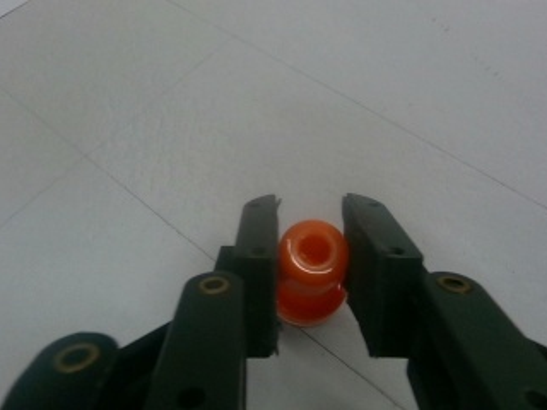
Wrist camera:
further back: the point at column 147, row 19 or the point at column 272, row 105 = point at column 147, row 19
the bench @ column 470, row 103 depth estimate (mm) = 166
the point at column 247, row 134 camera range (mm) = 158
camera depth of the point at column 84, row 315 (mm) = 124
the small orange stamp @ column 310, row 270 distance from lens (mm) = 89
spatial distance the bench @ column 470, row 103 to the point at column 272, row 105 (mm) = 90
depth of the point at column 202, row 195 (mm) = 144
